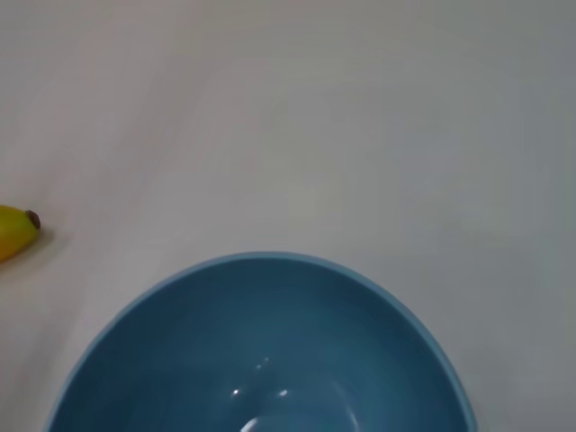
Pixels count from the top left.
Input: How far away from the viewer does the surface at (76, 49) sit? (Unit: cm)
Output: about 42.6cm
Input: Say which is nearer to the lens: the surface at (429, 204) or the surface at (177, 142).
Output: the surface at (429, 204)
Input: If I'm looking through this camera, how far away is the surface at (544, 216)? (Unit: cm)
Output: about 26.1cm
